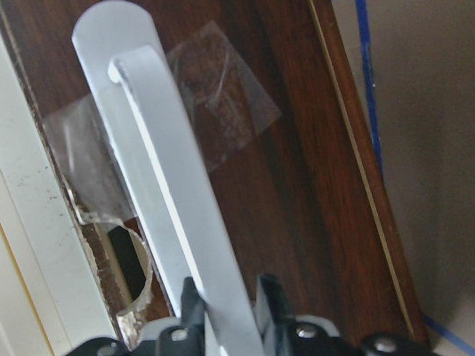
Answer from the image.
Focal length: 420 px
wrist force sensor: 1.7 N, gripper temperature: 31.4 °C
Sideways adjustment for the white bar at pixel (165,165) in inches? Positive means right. -0.9
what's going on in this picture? a dark gripper is up close to a long pale handle on a dark brown wooden panel, with some clear tape and a rough hole beside it.
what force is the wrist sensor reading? the wrist force sensor reads 1.7 N.
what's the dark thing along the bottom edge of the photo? the gripper's fingers
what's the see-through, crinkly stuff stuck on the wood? clear tape
